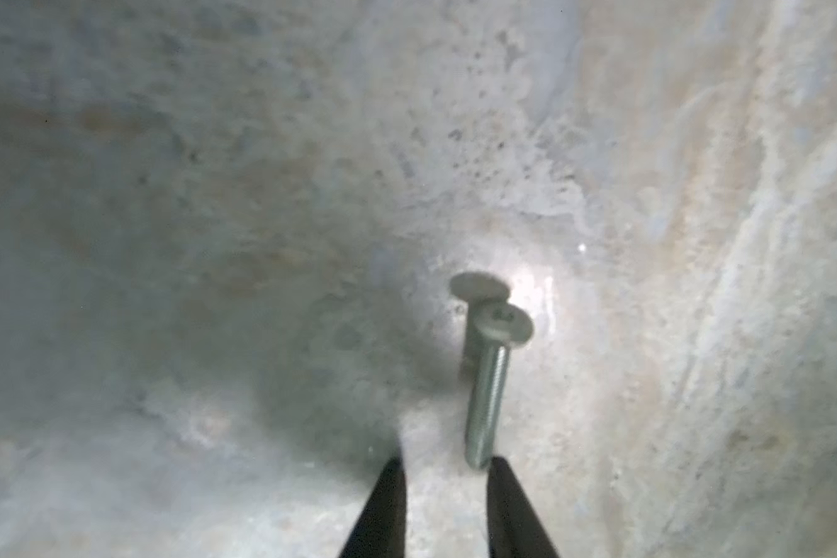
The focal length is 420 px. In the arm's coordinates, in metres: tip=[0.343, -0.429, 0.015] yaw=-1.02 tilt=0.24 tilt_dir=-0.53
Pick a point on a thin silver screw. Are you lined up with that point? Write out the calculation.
Thin silver screw: pixel (501, 324)
Going straight down, the gripper lands at: (445, 457)
Error right in the picture ≈ 0.010 m
Error up in the picture ≈ 0.035 m
Picture right, in the arm's axes = (cos(yaw), sin(yaw)) = (cos(-1.02), sin(-1.02)) = (0.523, -0.852)
Picture up, in the arm's axes = (-sin(yaw), cos(yaw)) = (0.852, 0.523)
Move = error right * picture right + error up * picture up = 0.010 * (0.523, -0.852) + 0.035 * (0.852, 0.523) = (0.035, 0.010) m
New position = tip + move = (0.343, -0.429) + (0.035, 0.010) = (0.378, -0.419) m
Length of the move = sqrt(0.035^2 + 0.010^2) = 0.036 m
Lined up (within 0.02 m)? 0.036 >= 0.02, so no
